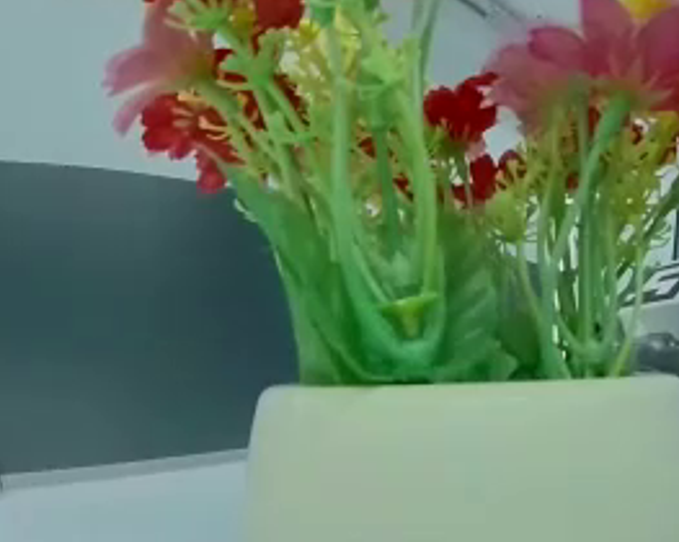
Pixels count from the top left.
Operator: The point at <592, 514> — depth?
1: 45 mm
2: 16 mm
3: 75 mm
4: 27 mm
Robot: 1
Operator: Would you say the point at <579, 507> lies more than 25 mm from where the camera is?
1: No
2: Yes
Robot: 2
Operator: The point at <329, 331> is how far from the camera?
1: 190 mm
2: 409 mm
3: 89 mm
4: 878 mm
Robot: 3
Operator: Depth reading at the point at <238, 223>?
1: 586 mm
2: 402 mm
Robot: 2
